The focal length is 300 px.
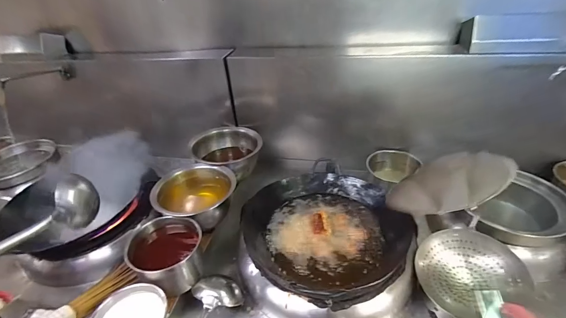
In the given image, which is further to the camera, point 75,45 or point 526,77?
point 75,45

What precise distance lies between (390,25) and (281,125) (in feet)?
1.939

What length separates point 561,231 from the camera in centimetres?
84.5

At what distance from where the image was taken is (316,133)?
4.593ft

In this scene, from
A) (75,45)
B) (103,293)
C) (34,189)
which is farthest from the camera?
(75,45)

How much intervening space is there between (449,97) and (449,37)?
10.26 inches

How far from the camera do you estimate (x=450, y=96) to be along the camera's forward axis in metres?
1.252

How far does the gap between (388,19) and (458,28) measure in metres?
0.239

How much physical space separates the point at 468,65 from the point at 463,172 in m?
0.778

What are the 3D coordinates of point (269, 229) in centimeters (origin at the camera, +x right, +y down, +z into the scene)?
(-3.9, 20.0, 84.7)

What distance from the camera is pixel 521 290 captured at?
2.466ft

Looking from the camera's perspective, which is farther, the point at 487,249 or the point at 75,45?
the point at 75,45

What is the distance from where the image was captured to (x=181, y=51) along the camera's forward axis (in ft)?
4.796

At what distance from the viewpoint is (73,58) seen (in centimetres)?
136.0

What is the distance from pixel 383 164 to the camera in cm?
118.7

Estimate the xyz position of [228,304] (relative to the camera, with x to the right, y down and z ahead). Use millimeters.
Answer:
(-142, 382, 772)

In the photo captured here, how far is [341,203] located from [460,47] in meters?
0.718

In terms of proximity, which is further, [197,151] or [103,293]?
[197,151]

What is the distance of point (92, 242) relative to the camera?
969 millimetres

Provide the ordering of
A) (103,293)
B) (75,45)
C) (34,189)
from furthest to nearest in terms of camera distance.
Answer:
(75,45) → (34,189) → (103,293)

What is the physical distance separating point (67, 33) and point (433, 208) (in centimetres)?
169.3

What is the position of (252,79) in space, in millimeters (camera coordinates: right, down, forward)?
(-129, -333, 1266)

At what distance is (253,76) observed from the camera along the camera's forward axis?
49.73 inches
